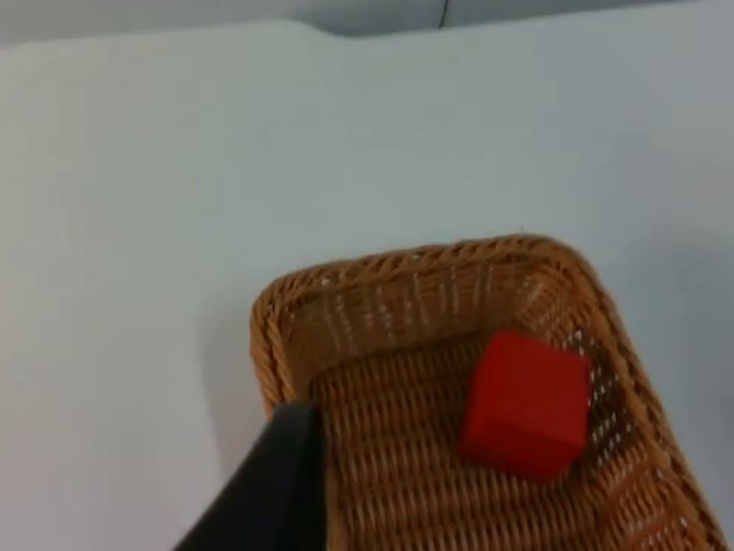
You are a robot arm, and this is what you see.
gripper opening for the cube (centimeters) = 6.2
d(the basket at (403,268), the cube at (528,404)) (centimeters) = 9.4
